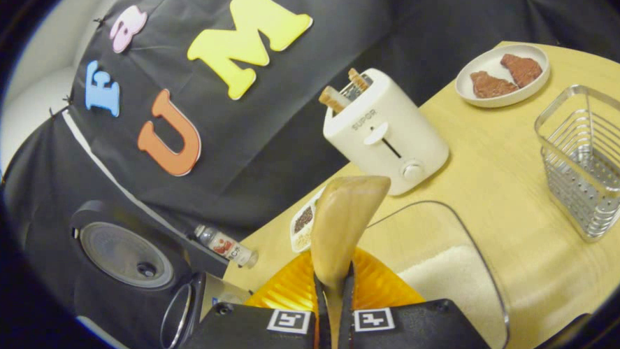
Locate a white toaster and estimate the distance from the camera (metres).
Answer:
(384, 131), 0.255 metres

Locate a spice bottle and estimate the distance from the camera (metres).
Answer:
(225,246), 0.519 metres

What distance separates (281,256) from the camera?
489 mm

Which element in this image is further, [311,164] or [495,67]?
[311,164]

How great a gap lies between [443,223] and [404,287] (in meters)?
0.20

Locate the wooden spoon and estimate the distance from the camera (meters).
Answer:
[344,212], 0.095 meters

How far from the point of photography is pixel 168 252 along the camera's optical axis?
28.1 centimetres

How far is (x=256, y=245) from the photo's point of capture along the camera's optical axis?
65.9 cm

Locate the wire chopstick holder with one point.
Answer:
(590,159)

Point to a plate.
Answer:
(532,87)

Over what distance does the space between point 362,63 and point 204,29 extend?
0.51 m

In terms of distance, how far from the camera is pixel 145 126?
67.5 centimetres

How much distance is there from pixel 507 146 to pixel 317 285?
0.998 feet

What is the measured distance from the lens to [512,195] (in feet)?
0.57

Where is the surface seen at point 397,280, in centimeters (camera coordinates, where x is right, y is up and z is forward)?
(4.1, -6.0, 9.3)

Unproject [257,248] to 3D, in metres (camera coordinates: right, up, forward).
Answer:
(-0.160, -0.255, 0.636)

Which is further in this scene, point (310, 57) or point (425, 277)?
point (310, 57)

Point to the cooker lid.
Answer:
[124,254]

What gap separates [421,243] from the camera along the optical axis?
245 mm

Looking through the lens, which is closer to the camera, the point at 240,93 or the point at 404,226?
the point at 404,226

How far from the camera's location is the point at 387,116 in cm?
25.0

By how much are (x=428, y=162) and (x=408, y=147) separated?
4.2 cm

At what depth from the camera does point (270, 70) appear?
0.56 metres
